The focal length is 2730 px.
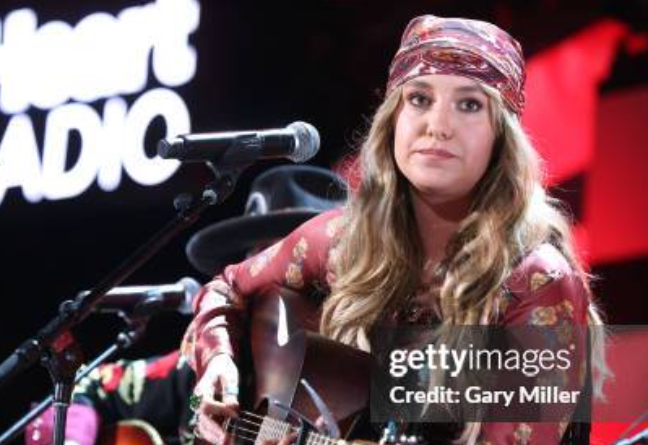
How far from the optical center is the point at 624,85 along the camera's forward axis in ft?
33.6

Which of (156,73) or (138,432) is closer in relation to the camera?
(138,432)

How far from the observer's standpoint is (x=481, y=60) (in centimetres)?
531

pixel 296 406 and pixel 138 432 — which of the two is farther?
pixel 138 432

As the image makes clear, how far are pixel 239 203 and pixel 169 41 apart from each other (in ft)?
2.70

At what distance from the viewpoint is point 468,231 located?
5263 mm

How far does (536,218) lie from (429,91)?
0.33 m

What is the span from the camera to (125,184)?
39.6 ft

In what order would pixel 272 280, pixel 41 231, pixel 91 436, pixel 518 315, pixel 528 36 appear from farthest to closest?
pixel 41 231, pixel 528 36, pixel 91 436, pixel 272 280, pixel 518 315

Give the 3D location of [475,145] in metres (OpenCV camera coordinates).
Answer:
(0.29, -0.15, 5.28)

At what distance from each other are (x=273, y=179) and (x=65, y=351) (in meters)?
3.42

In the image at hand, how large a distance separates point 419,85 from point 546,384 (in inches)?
37.6

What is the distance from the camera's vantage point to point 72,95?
497 inches

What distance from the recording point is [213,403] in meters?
5.35

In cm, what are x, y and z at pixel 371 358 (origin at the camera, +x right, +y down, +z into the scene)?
(9, 25, 504)

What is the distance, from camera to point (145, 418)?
28.1ft

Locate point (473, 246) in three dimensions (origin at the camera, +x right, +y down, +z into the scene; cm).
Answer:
(28, 4, 512)

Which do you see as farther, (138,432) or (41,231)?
(41,231)

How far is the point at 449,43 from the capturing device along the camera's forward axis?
17.5 feet

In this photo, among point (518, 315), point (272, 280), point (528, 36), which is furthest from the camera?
point (528, 36)

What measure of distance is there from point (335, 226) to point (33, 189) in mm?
6933

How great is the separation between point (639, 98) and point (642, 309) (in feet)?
2.69

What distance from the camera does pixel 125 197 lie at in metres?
12.1
